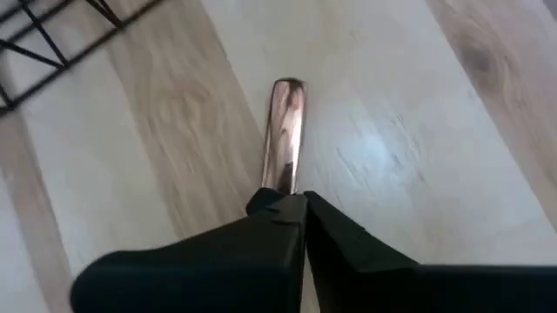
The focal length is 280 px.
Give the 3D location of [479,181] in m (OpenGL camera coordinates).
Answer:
(0.080, -0.009, -0.113)

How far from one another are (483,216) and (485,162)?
2.2 centimetres

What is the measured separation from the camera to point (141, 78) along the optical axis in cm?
13.0

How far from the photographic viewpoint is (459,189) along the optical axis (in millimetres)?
113

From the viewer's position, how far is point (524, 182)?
11.1 cm

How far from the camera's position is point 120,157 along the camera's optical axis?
12.9 cm

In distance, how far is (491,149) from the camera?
0.113 m

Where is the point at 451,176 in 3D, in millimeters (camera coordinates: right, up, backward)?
(70, -7, -113)

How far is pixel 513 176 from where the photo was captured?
11.1cm

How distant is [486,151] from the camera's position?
0.371ft

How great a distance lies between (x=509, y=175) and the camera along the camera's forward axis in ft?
0.366
